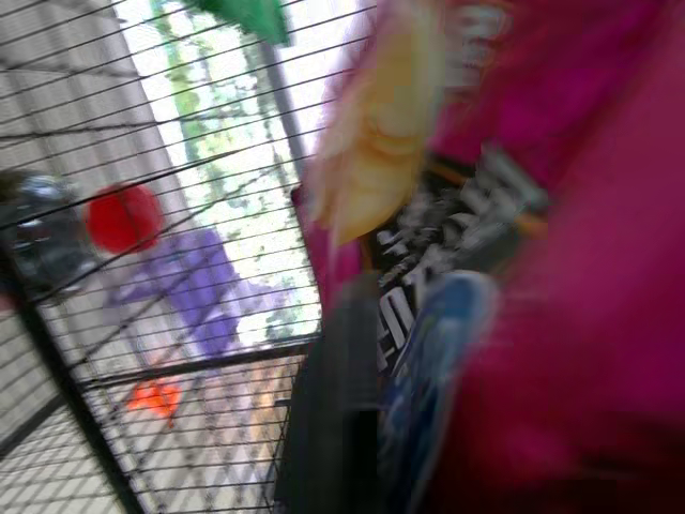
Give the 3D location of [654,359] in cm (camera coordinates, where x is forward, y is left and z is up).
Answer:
(6.5, -5.0, -1.6)

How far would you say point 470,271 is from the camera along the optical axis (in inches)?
3.52

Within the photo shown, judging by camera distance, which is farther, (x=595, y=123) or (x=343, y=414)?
(x=595, y=123)

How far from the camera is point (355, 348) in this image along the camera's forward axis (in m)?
0.07

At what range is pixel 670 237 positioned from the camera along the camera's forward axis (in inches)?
2.97

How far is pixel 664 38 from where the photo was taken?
9.3 centimetres

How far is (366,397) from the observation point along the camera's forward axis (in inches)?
2.63

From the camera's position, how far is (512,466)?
7.3 cm

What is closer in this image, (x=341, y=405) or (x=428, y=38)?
(x=341, y=405)

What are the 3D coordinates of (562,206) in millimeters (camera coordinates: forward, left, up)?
(85, -46, 10)

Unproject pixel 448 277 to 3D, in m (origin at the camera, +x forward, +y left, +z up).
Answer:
(0.092, -0.025, -0.005)

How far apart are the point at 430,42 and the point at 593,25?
0.124ft

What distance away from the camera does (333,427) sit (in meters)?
0.07

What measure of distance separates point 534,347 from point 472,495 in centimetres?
2.7

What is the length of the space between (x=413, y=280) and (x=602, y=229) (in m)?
0.04

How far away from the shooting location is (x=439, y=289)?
0.303ft

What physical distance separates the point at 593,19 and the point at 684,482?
0.320 feet

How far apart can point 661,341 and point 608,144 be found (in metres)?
0.04

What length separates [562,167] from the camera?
0.09 metres
